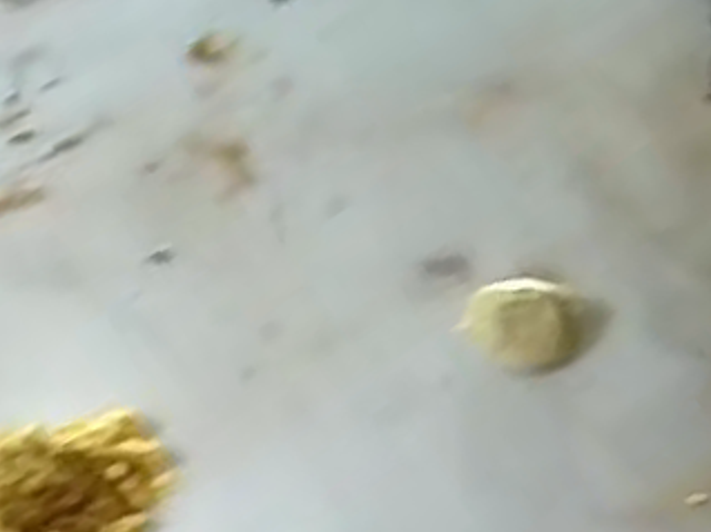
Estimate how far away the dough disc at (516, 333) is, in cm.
75.8
